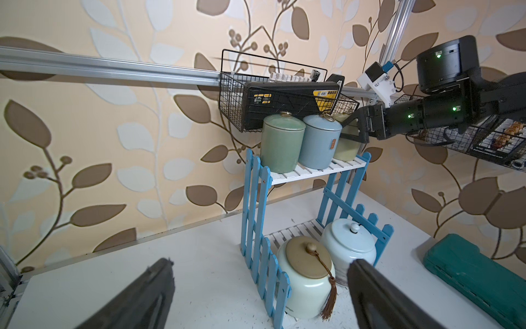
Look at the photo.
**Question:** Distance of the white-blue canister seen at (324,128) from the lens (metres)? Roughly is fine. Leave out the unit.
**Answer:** 0.35

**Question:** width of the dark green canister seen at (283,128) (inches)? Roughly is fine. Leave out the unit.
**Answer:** 3

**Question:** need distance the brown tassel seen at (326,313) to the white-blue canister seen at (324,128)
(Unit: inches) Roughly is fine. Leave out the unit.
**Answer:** 14

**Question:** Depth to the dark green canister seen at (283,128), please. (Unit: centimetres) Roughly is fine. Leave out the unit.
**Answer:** 31

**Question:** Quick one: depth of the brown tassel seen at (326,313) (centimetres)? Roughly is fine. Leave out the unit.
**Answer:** 37

